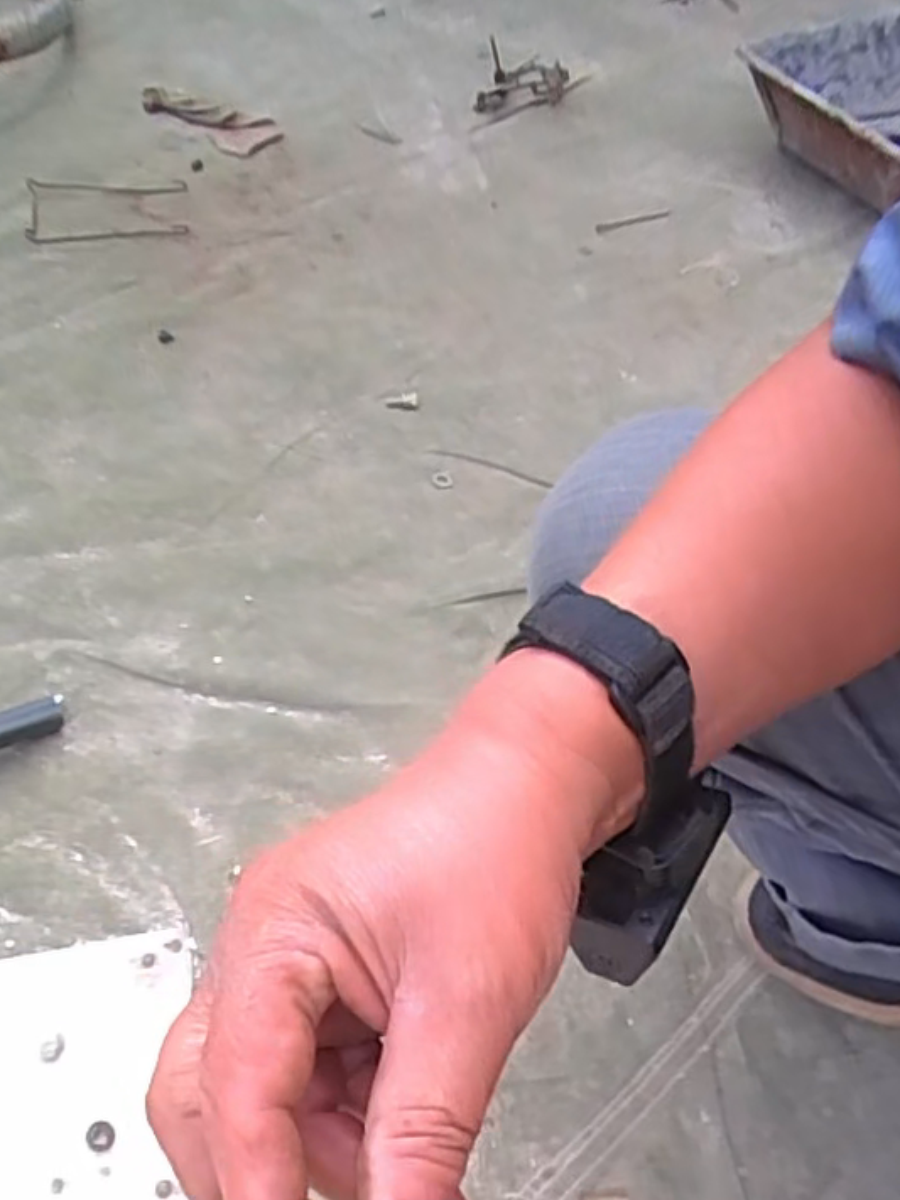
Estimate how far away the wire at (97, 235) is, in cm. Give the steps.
Endpoints: (24, 229), (191, 232)
Actual span: about 19.4 cm
Span in pixels = sqrt((191 - 24)^2 + (232 - 229)^2) = 167 px
Focal length: about 960 px
Depth = focal length * actual span / span in pixels = 960 * 19.4 / 167 = 111.5 cm
